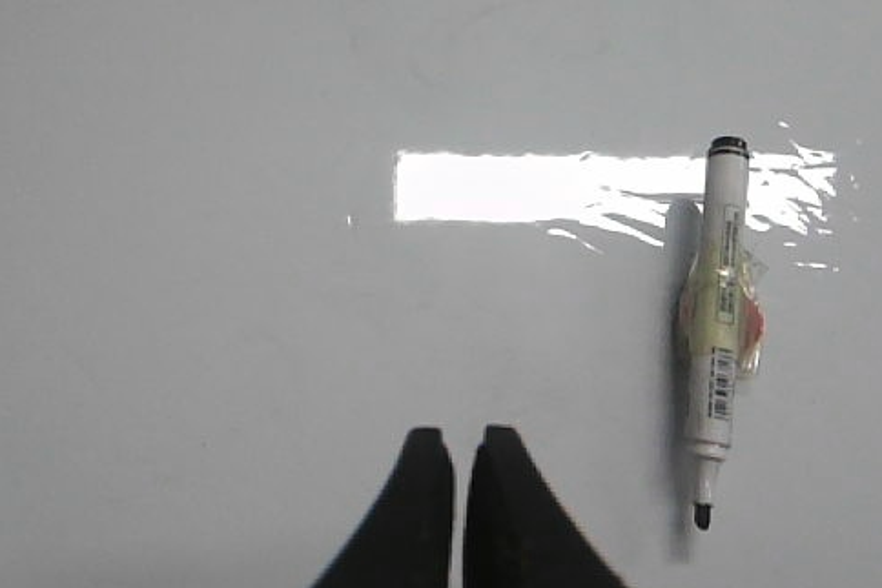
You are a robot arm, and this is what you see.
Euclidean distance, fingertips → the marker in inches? about 8.3 in
